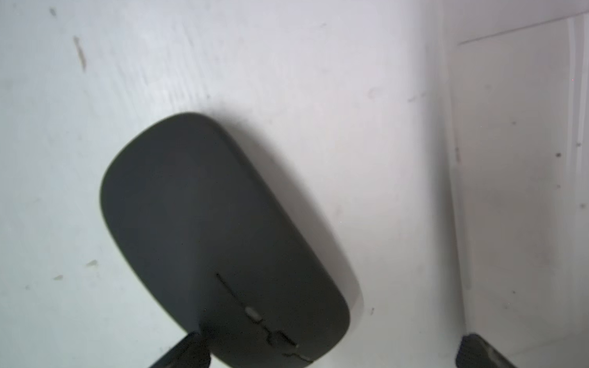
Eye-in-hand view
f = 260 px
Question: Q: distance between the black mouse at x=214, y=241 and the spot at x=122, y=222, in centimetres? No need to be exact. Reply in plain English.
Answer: As the crow flies, the black mouse at x=214, y=241 to the spot at x=122, y=222 is 3 centimetres.

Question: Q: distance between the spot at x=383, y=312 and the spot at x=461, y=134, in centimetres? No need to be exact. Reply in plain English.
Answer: As the crow flies, the spot at x=383, y=312 to the spot at x=461, y=134 is 8 centimetres.

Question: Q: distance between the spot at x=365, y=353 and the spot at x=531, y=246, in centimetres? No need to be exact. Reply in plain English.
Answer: As the crow flies, the spot at x=365, y=353 to the spot at x=531, y=246 is 9 centimetres.

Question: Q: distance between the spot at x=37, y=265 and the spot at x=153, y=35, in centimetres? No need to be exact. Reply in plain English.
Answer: As the crow flies, the spot at x=37, y=265 to the spot at x=153, y=35 is 10 centimetres.

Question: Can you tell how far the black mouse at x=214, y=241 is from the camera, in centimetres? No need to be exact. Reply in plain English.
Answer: The black mouse at x=214, y=241 appears at a camera distance of 9 centimetres.

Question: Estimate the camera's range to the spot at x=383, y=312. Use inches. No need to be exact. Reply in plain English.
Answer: Along the camera's viewing axis, the spot at x=383, y=312 is 5 inches out.

